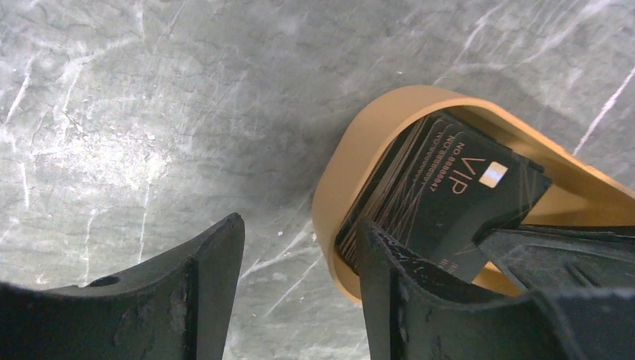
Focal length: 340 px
the surface at [209, 276] distance from lens: 9.9 cm
depth of the surface at [323, 328]: 22.0 cm
estimated depth of the surface at [251, 13]: 13.4 cm
